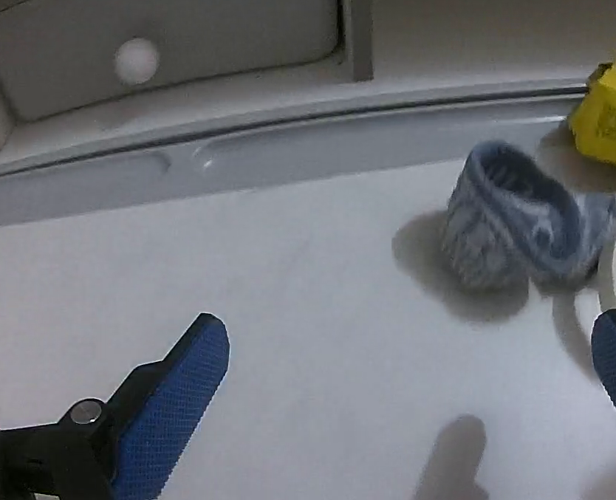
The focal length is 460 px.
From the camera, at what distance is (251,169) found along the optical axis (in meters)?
0.217

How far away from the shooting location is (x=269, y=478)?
138mm

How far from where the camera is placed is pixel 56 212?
0.717 feet

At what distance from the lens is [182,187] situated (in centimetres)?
21.6

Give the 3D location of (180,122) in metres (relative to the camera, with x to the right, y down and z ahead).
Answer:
(-0.074, -0.069, 0.242)

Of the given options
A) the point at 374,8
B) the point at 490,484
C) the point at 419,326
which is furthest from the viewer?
the point at 374,8

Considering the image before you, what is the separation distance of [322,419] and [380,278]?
60 mm

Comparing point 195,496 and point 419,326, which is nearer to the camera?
point 195,496

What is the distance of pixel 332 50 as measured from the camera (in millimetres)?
256

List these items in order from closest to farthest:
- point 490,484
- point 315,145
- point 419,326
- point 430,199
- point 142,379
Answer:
1. point 142,379
2. point 490,484
3. point 419,326
4. point 430,199
5. point 315,145

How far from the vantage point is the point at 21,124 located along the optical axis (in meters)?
0.269

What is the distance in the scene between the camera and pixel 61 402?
160 mm

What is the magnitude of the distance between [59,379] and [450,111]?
0.752ft

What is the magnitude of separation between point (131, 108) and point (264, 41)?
92mm

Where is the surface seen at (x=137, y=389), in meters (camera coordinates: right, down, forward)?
(-0.036, 0.029, 0.085)

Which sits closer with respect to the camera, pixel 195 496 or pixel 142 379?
pixel 142 379

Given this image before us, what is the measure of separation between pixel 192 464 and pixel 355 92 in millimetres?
199

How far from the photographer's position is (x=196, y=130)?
0.239 meters

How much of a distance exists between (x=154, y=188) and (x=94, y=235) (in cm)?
3.9

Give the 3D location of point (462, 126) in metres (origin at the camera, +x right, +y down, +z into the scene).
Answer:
(0.078, -0.063, 0.218)

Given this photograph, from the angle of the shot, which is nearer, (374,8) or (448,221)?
(448,221)

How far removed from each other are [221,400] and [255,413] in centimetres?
1.3

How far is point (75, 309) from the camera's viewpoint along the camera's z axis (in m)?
0.184
